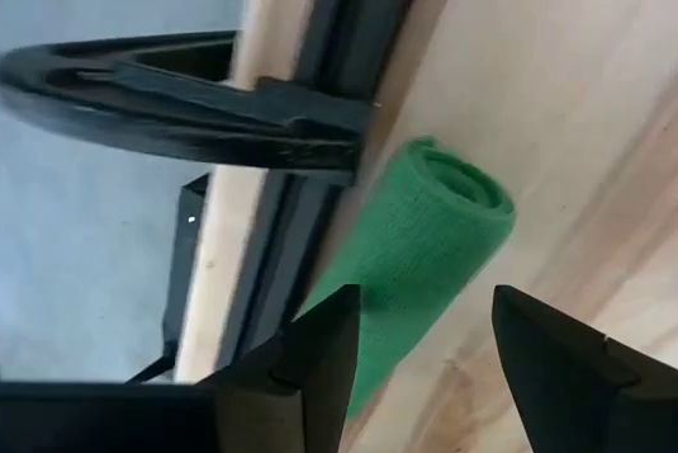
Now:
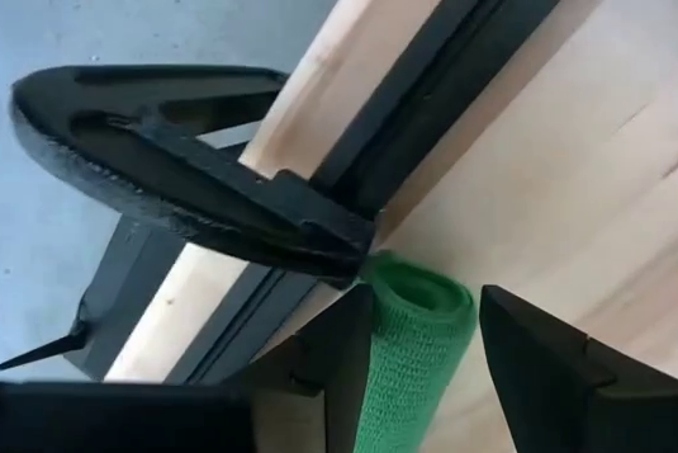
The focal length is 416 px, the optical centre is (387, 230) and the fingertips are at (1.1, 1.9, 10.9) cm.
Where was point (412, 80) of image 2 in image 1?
out of view
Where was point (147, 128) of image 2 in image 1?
[124, 76]
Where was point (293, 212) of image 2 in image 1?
[280, 114]
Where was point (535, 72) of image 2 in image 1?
out of view
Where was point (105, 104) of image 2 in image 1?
[81, 64]
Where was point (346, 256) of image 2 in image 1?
[346, 143]
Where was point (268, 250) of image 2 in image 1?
[264, 151]
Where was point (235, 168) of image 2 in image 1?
[215, 89]
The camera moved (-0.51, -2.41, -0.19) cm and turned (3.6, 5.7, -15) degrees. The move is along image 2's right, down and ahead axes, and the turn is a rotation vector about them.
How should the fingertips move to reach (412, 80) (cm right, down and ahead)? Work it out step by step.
Same point in image 1: out of view, so can't triangulate
Depth ~ 9.5 cm
Right of the camera = (x - centre x) * depth / focal length = (412 - 387) * 9.5 / 416 = 0.6 cm
Down from the camera = (y - centre y) * depth / focal length = (80 - 230) * 9.5 / 416 = -3.4 cm
From the fingertips = (right, down, depth) - fingertips = (0.6, -3.4, 9.5) - (1.1, 1.9, 10.9) = (-0.5, -5.3, -1.4) cm
Between the fingers? no
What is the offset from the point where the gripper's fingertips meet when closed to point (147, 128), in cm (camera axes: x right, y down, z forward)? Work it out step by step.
Same point in image 1: (124, 76)
Lens distortion: small
With the camera's turn undone = (124, 76) rotated by (-3.6, -5.7, 15) degrees = (120, 26)
Shift in y = 26 - 128 = -102 px
Pixels from centre = 26 - 230 = -204 px
Depth = (focal length * move down - pixels from centre * move ahead) / shift = (416 * (-2.41) - (-204) * (-0.19)) / (-102) = (-1002.56 - 38.76) / (-102) = -1041.32 / (-102) = 10.2 cm
Right of the camera = (x - centre x) * depth / focal length = (147 - 387) * 10.2 / 416 = -5.9 cm
Down from the camera = (y - centre y) * depth / focal length = (128 - 230) * 10.2 / 416 = -2.5 cm
From the fingertips = (right, down, depth) - fingertips = (-5.9, -2.5, 10.2) - (1.1, 1.9, 10.9) = (-7.0, -4.4, -0.7) cm
Between the fingers? no
